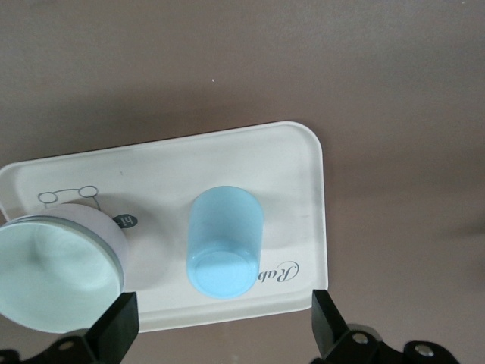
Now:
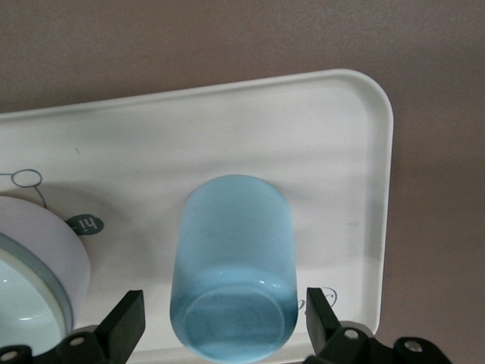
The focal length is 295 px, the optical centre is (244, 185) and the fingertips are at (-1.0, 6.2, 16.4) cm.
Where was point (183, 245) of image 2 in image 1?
[191, 231]
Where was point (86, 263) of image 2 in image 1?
[127, 247]
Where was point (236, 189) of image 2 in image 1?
[224, 196]
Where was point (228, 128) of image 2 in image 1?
[218, 158]
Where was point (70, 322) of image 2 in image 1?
[122, 281]
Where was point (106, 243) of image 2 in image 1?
[139, 233]
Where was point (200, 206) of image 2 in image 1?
[201, 207]
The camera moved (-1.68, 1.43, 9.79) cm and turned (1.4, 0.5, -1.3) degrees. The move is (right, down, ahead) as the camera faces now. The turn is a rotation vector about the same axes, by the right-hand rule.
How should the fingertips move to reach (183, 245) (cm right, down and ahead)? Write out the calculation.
Same point in image 1: (191, 231)
Lens distortion: small
With the camera's turn undone = (191, 231) rotated by (-1.4, -0.5, 1.3) degrees = (187, 237)
Disparity in y = 237 - 245 = -8 px, too small to triangulate
Depth by eye ≈ 14.7 cm
Right of the camera = (x - centre x) × depth / focal length = (183 - 244) × 14.7 / 295 = -3.0 cm
Down from the camera = (y - centre y) × depth / focal length = (245 - 185) × 14.7 / 295 = 3.0 cm
From the fingertips = (right, down, depth) - fingertips = (-3.0, 3.0, 14.7) - (-1.0, 6.2, 16.4) = (-2.0, -3.2, -1.7) cm
Between the fingers? no
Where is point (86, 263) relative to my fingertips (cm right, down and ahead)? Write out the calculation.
Same point in image 1: (127, 247)
Lens distortion: small
With the camera's turn undone = (127, 247) rotated by (-1.4, -0.5, 1.3) degrees = (122, 252)
Disparity in x = 122 - 86 = 36 px
Pixels from centre = 122 - 244 = -122 px
Depth = (focal length × move right - pixels from centre × move ahead) / disparity = (295 × (-1.68) - (-122) × 9.79) / 36 = (-495.6 - (-1194.38)) / 36 = 698.78 / 36 = 19.4 cm
Right of the camera ≈ -10.6 cm
Down from the camera ≈ 5.2 cm
From the fingertips = (right, down, depth) - fingertips = (-10.6, 5.2, 19.4) - (-1.0, 6.2, 16.4) = (-9.6, -1.0, 3.0) cm
Between the fingers? no
